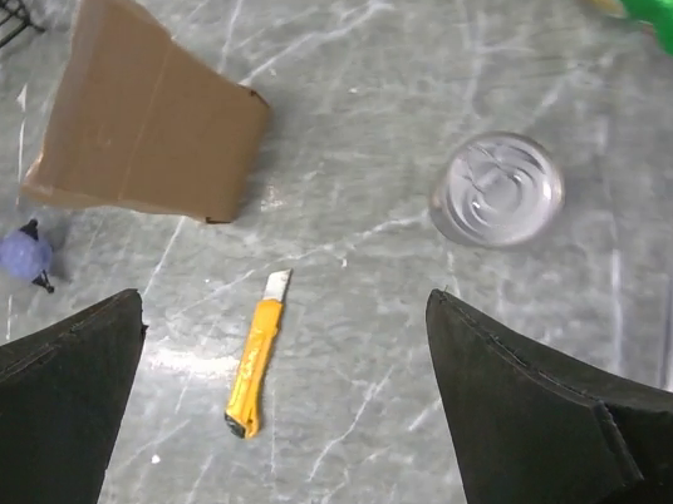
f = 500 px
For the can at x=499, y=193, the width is 7.4 centimetres.
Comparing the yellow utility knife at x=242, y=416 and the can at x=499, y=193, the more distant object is the yellow utility knife.
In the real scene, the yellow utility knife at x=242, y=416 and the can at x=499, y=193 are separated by 28.8 centimetres, point to point.
